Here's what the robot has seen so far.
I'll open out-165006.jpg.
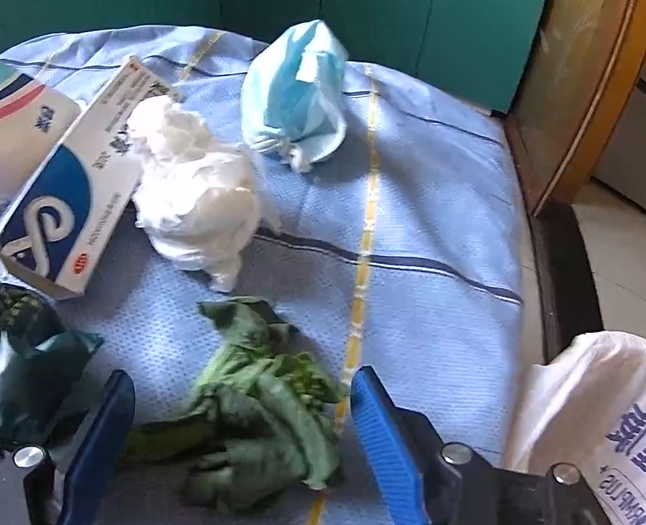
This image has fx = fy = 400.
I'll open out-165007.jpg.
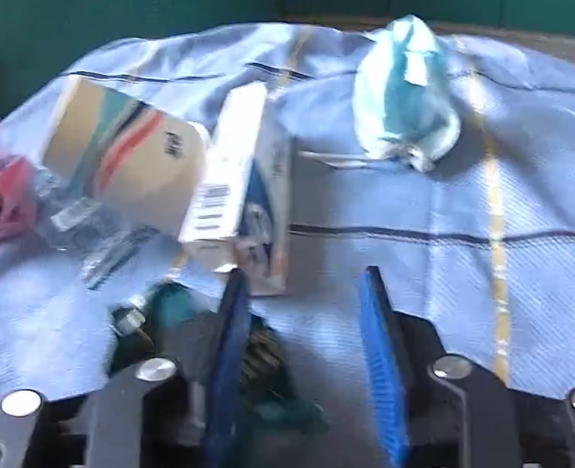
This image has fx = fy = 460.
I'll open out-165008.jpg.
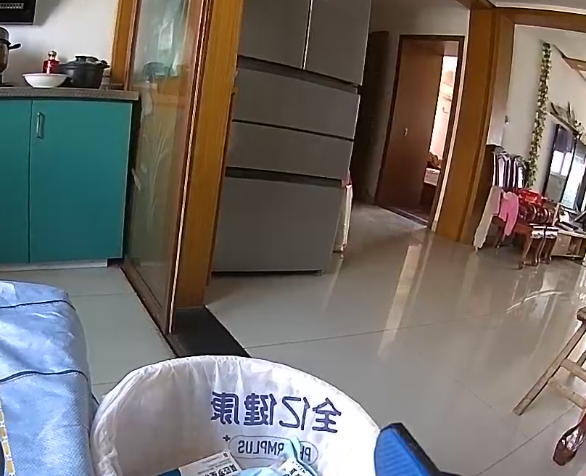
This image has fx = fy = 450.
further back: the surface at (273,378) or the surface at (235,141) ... the surface at (235,141)
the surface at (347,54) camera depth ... 2.03m
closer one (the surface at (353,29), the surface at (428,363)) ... the surface at (428,363)
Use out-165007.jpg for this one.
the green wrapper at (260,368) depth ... 0.15m
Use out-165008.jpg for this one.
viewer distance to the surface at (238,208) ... 1.96m
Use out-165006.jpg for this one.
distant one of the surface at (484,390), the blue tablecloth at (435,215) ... the blue tablecloth at (435,215)
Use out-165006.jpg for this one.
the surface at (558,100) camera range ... 1.05m
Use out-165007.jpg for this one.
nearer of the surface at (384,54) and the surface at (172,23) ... the surface at (384,54)
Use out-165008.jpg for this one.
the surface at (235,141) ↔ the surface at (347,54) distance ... 0.73m
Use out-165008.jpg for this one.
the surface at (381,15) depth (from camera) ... 4.55m
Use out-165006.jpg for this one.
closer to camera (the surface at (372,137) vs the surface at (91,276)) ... the surface at (91,276)
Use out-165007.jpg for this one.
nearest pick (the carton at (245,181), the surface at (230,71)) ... the carton at (245,181)
